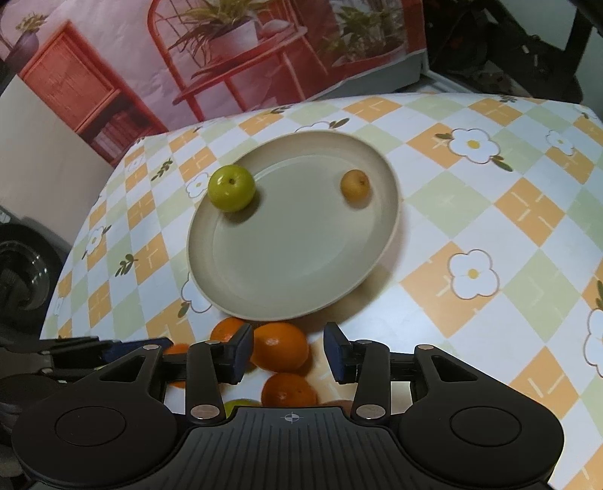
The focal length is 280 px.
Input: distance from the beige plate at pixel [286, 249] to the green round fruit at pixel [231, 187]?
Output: 8.0 centimeters
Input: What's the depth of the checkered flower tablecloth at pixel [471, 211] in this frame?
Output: 19.5 centimeters
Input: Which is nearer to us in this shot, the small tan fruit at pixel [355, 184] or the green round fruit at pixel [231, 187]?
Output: The small tan fruit
